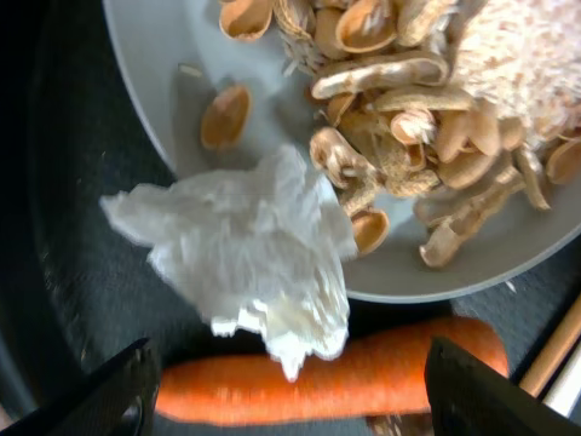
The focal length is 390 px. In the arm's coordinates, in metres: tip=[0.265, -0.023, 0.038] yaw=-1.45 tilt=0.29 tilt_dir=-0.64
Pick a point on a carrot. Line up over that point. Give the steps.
Carrot: at (324, 382)
Where the gripper would land: (285, 341)
Error right in the picture ≈ 0.018 m
Error up in the picture ≈ -0.031 m
Picture right, in the arm's axes = (cos(yaw), sin(yaw)) = (cos(-1.45), sin(-1.45)) = (0.121, -0.993)
Picture up, in the arm's axes = (-sin(yaw), cos(yaw)) = (0.993, 0.121)
Move = error right · picture right + error up · picture up = 0.018 · (0.121, -0.993) + (-0.031) · (0.993, 0.121) = (-0.029, -0.022) m
Goal = tip + move = (0.265, -0.023) + (-0.029, -0.022) = (0.236, -0.045) m
Distance to move = √((-0.029)² + (-0.022)²) = 0.036 m
Already lined up (within 0.02 m)? 0.036 ≥ 0.02, so no
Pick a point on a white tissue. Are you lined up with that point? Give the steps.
White tissue: at (240, 259)
Where the gripper would land: (285, 341)
Error right in the picture ≈ -0.011 m
Error up in the picture ≈ 0.024 m
Picture right, in the arm's axes = (cos(yaw), sin(yaw)) = (cos(-1.45), sin(-1.45)) = (0.121, -0.993)
Picture up, in the arm's axes = (-sin(yaw), cos(yaw)) = (0.993, 0.121)
Move = error right · picture right + error up · picture up = -0.011 · (0.121, -0.993) + 0.024 · (0.993, 0.121) = (0.023, 0.014) m
Goal = tip + move = (0.265, -0.023) + (0.023, 0.014) = (0.288, -0.009) m
Distance to move = √(0.023² + 0.014²) = 0.027 m
Lined up (within 0.02 m)? 0.027 ≥ 0.02, so no
